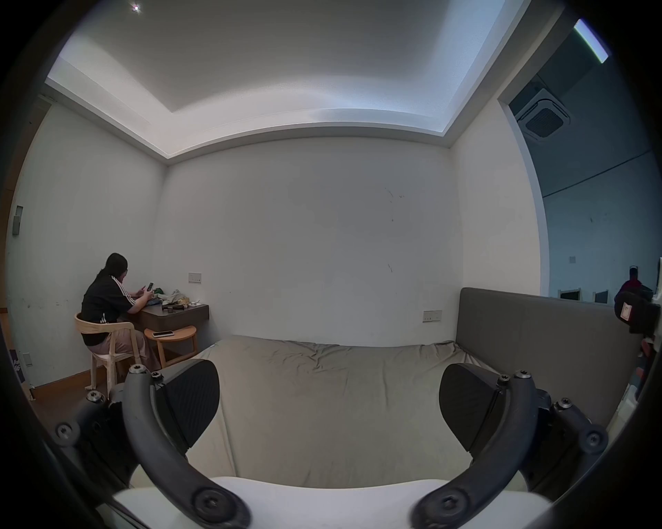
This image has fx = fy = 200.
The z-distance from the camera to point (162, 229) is 1.701 m.
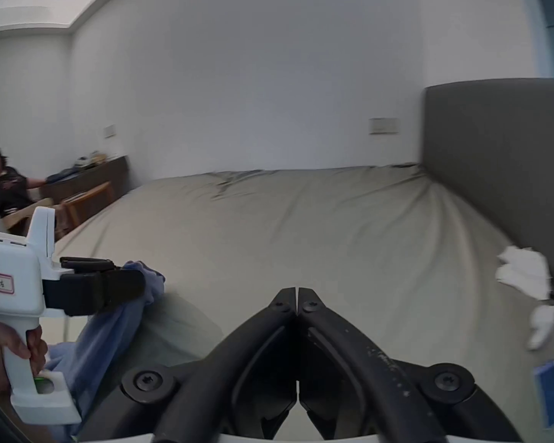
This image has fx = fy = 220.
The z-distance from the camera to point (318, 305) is 0.091 m.
